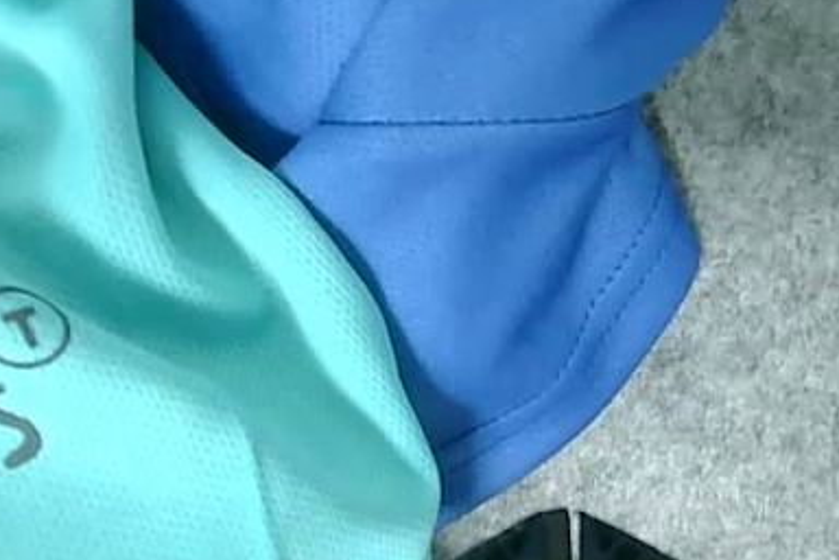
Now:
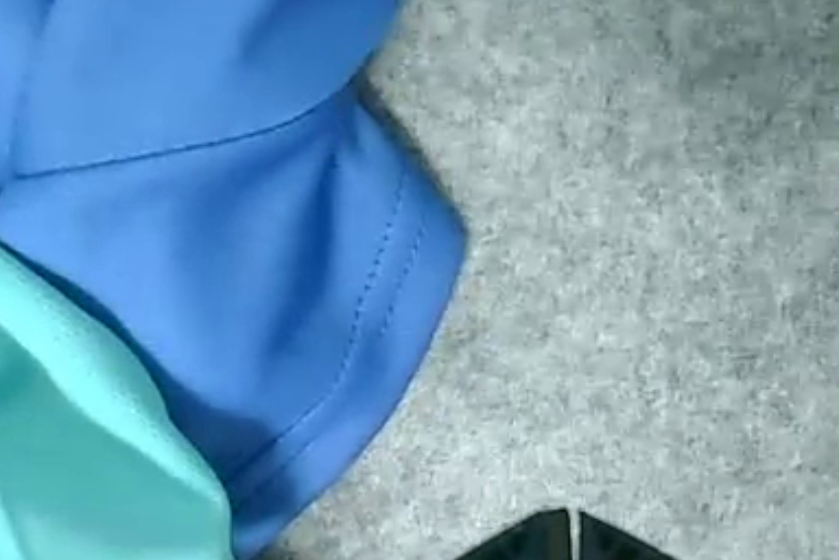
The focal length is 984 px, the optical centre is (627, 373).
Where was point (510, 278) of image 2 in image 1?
[732, 304]
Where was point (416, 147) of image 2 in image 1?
[671, 159]
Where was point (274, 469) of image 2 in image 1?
[460, 459]
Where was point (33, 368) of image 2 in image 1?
[284, 317]
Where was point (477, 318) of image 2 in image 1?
[691, 339]
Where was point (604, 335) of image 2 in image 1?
[812, 376]
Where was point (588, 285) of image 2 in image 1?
[808, 323]
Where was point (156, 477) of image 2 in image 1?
[383, 449]
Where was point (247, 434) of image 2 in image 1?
[455, 418]
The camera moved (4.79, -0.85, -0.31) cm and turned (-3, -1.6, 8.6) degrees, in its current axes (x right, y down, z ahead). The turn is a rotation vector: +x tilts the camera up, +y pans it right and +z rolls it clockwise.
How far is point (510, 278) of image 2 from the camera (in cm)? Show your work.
Match in image 1: (732, 304)
Lens distortion: small
Without the rotation = (732, 304) rotated by (3, 1.6, -8.6) degrees = (745, 235)
Disparity in x = 745 - 510 = 235 px
Pixels from centre = 745 - 627 = 118 px
Depth = (focal length * move right - pixels from centre * move ahead) / disparity = (984 * 4.79 - 118 * (-0.31)) / 235 = (4713.36 - (-36.58)) / 235 = 4749.94 / 235 = 20.2 cm
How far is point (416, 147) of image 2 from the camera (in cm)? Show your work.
Match in image 1: (671, 159)
Lens distortion: small
Without the rotation = (671, 159) rotated by (3, 1.6, -8.6) degrees = (662, 98)
Disparity in x = 662 - 416 = 246 px
Pixels from centre = 662 - 627 = 35 px
Depth = (focal length * move right - pixels from centre * move ahead) / disparity = (984 * 4.79 - 35 * (-0.31)) / 246 = (4713.36 - (-10.85)) / 246 = 4724.21 / 246 = 19.2 cm
